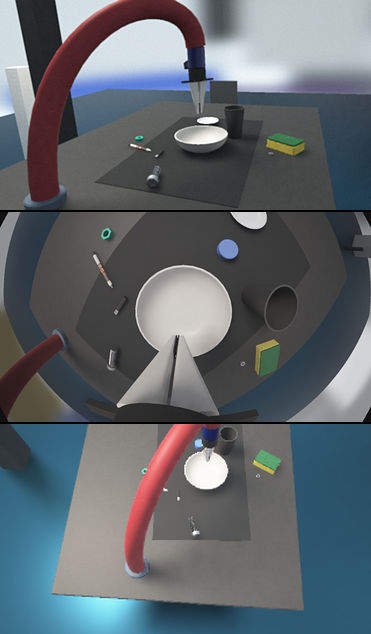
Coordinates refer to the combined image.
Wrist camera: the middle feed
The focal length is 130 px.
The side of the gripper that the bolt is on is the left.
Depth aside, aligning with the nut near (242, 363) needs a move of 171 mm to the right and 151 mm down.
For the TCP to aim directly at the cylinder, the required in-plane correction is 89 mm to the right and 132 mm up.
